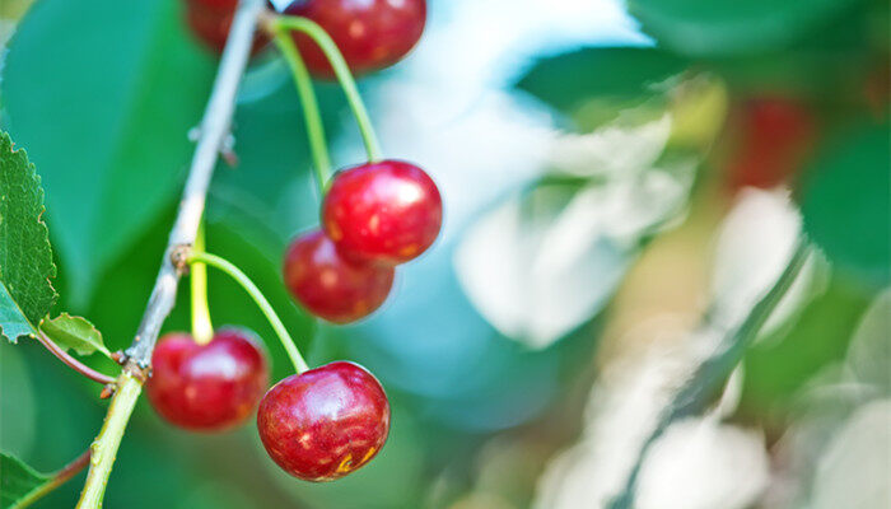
<question>The cherry located at (325, 421): how wide?
a. 1.8 cm
b. 2.9 cm</question>
<answer>a</answer>
<question>How much distance separates the camera from the cherry stem located at (307, 106)?
a. 24.7 cm
b. 40.7 cm</question>
<answer>a</answer>
<question>Find the distance between the cherry located at (325, 421) and the camera.
a. 19.6 cm
b. 9.9 cm
c. 5.0 cm</question>
<answer>a</answer>
